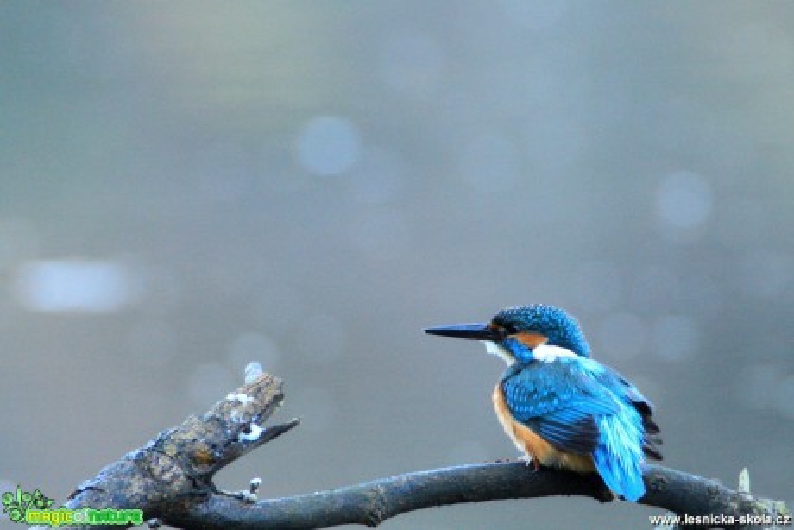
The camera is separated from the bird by 712 mm.
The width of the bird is 54 mm.
